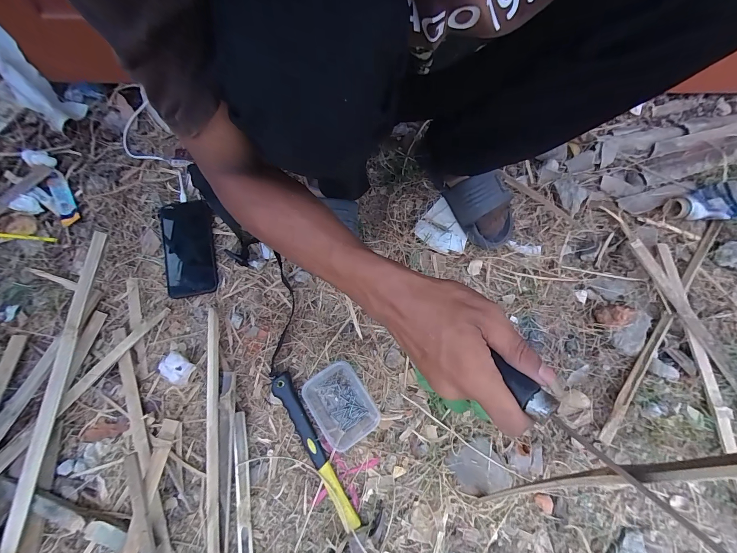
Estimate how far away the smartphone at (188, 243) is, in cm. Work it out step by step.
Edges: (182, 202), (193, 296)
Physical size across the view ≈ 17.1 cm
Apparent size = √((193 − 182)² + (296 − 202)²) = 95 px
Focal length ≈ 320 px
Depth = focal length × physical size ÷ apparent size = 320 × 17.1 ÷ 95 = 57.6 cm
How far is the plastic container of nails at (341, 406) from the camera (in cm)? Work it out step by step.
Edges: (318, 372), (362, 439)
Physical size across the view ≈ 12.0 cm
Apparent size = √((362 − 318)² + (439 − 372)²) = 80 px
Depth = focal length × physical size ÷ apparent size = 320 × 12.0 ÷ 80 = 48.0 cm
